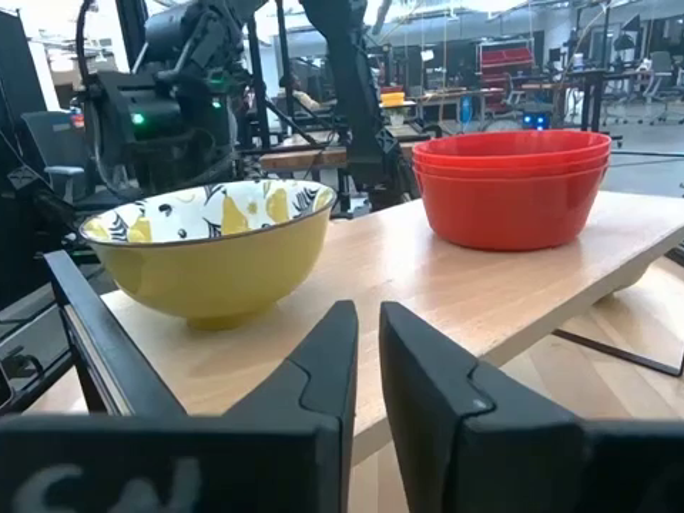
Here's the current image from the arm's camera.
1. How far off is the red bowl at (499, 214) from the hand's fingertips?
0.186 m
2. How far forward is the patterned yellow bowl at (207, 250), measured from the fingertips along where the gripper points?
0.066 m
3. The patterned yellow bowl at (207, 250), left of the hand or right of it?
left
